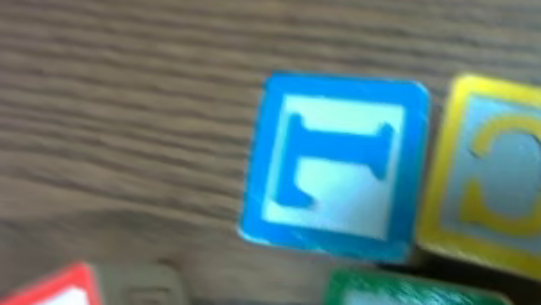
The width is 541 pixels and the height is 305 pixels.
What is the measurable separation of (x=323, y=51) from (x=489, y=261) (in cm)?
6.9

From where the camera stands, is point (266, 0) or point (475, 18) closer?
point (475, 18)

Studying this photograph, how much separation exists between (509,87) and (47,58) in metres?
0.125

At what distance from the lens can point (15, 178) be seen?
0.163 m

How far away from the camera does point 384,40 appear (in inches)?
5.18

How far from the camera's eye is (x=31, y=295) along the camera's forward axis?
115 mm

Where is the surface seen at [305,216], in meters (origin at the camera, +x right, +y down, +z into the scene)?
(0.006, 0.011, 0.098)

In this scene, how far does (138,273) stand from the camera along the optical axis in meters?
0.124

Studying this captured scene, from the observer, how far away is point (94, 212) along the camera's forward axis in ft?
0.497

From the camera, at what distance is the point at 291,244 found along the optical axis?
0.322 ft

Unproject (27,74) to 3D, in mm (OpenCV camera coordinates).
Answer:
(-63, -21, 169)

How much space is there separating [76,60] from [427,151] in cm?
10.5

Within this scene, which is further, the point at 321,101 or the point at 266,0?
the point at 266,0

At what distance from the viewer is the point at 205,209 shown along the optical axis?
0.460ft

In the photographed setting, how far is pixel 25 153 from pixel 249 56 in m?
0.065

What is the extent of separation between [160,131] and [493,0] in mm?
85

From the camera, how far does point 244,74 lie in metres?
0.144

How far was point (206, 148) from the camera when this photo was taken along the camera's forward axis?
0.470ft

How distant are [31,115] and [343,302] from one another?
0.108 metres

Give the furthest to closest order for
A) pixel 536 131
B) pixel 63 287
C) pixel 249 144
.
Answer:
pixel 249 144
pixel 63 287
pixel 536 131

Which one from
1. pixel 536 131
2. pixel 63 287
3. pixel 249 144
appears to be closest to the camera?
pixel 536 131

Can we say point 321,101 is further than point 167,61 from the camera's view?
No

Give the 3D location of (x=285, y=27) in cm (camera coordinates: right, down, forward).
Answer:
(0.4, -3.0, 14.2)
